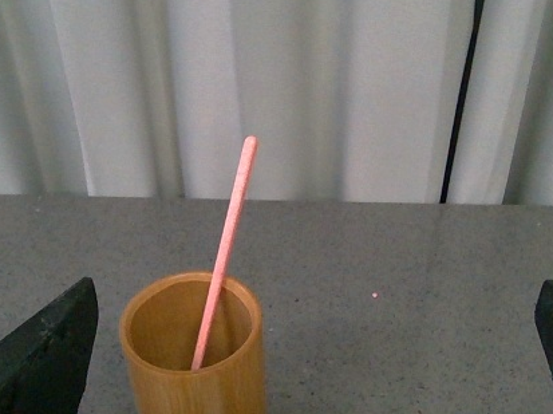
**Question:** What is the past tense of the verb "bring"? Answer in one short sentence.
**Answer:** The past tense of "bring" is "brought".

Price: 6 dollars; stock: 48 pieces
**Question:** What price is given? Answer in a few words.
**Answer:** 6 dollars

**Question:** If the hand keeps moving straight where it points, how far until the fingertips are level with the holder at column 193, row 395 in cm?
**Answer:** 10.4

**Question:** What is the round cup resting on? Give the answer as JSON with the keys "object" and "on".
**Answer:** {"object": "cup", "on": "table"}

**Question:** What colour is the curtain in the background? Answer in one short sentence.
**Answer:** The curtain is a pale greyish white.

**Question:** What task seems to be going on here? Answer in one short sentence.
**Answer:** The gripper seems to be putting a thin stick into a cup or taking it out.

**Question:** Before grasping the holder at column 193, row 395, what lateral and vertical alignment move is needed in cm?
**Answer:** left 4.4, down 16.7

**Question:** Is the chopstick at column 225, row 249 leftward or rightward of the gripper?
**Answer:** left

